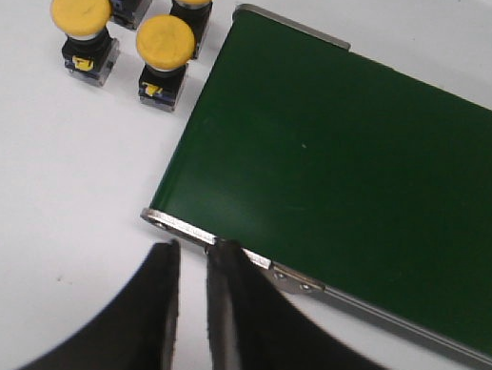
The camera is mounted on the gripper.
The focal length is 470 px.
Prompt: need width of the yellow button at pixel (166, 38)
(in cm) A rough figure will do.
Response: 4 centimetres.

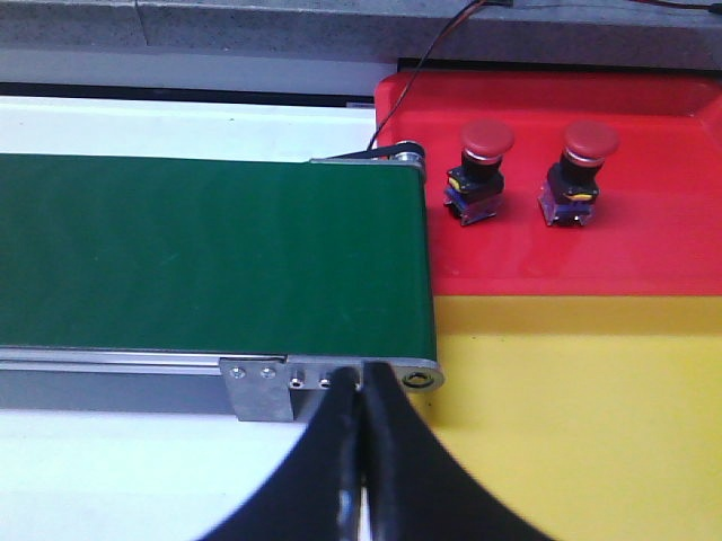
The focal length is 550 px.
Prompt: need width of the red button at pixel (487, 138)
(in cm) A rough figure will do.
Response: 4 centimetres.

